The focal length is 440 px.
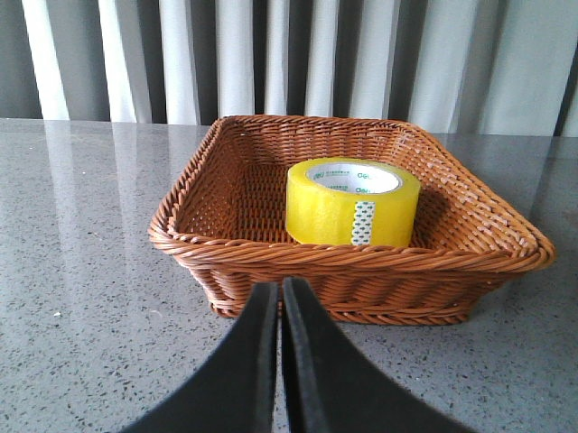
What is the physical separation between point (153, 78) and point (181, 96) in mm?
62

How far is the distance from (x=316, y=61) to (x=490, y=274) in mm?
561

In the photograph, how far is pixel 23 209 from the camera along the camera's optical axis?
0.438 meters

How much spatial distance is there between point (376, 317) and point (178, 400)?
0.242 metres

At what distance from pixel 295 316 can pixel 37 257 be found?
33.5 centimetres

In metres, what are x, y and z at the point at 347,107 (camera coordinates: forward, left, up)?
(0.783, -0.102, 0.157)

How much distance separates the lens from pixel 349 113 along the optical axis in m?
0.781

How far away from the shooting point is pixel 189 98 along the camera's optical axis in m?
0.755

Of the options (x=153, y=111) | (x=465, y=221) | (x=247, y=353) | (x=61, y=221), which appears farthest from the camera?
(x=153, y=111)

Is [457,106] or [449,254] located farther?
[457,106]

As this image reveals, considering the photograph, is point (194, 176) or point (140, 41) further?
point (140, 41)

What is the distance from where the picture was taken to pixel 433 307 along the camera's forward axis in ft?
0.933

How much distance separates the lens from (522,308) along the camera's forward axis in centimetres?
31.6

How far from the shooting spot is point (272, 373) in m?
0.083

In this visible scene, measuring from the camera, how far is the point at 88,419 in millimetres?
220

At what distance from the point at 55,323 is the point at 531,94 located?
2.522 ft

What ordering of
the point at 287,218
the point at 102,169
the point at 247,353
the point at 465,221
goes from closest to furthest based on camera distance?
the point at 247,353 → the point at 465,221 → the point at 287,218 → the point at 102,169

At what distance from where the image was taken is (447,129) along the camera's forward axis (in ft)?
2.540

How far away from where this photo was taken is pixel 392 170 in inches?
15.61

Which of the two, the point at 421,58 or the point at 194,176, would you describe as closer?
the point at 194,176

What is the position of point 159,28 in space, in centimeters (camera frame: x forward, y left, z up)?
(75.2, 22.0, 28.4)

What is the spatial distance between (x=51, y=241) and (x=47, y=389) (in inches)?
6.91

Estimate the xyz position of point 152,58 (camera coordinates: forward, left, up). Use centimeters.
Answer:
(75.8, 23.4, 23.6)
